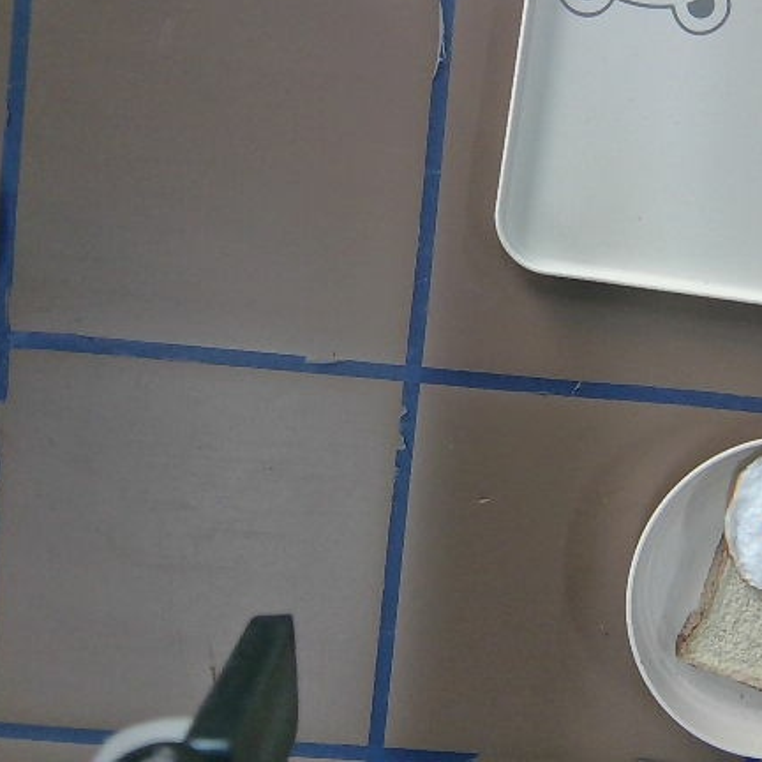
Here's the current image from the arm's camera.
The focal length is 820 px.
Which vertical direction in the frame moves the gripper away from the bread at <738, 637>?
up
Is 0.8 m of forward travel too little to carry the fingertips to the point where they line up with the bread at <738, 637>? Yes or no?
No
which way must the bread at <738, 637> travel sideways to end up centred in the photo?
left
